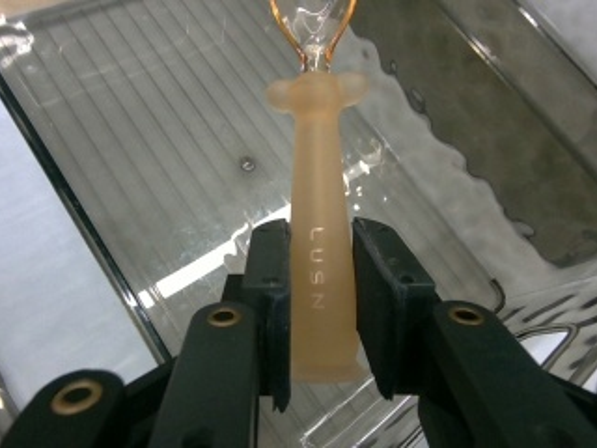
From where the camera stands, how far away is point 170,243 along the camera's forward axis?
174 millimetres

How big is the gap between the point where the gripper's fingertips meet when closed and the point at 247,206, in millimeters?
83

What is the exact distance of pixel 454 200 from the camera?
0.204 meters

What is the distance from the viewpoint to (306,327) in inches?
3.23

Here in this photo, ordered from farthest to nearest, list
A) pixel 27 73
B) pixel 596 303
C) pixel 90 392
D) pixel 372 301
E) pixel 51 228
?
pixel 27 73 → pixel 51 228 → pixel 596 303 → pixel 372 301 → pixel 90 392

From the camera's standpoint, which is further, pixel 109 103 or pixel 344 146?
pixel 344 146

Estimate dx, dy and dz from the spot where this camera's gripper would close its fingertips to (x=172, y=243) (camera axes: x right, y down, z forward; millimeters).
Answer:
(-61, 1, 60)

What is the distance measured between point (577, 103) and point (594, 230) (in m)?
0.054

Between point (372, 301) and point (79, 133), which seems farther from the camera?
point (79, 133)

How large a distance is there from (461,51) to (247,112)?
0.103 meters

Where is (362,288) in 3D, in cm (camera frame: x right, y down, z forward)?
(1.3, 1.3, 8.4)

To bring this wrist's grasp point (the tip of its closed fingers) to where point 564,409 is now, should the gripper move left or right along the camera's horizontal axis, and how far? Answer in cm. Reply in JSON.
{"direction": "right", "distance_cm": 2.5}

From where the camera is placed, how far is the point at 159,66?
20.6cm

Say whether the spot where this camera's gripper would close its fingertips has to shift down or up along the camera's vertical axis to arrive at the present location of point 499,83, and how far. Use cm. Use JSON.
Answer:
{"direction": "up", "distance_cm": 6.2}

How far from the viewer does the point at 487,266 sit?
0.207 meters

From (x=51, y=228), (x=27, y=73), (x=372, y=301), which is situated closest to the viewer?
(x=372, y=301)

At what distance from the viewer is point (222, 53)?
0.219 m

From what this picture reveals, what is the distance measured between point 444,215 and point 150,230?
0.145m

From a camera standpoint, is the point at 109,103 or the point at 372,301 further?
the point at 109,103

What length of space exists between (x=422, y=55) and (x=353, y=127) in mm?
54

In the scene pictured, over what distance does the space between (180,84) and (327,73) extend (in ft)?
0.452

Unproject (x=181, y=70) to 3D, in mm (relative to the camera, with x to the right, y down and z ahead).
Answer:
(-61, -80, 208)

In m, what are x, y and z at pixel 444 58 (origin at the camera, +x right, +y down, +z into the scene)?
(0.061, -0.069, 0.170)

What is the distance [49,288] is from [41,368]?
0.030 m

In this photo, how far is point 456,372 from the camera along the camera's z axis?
0.191ft

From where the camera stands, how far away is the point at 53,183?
0.561ft

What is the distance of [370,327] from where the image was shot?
0.263ft
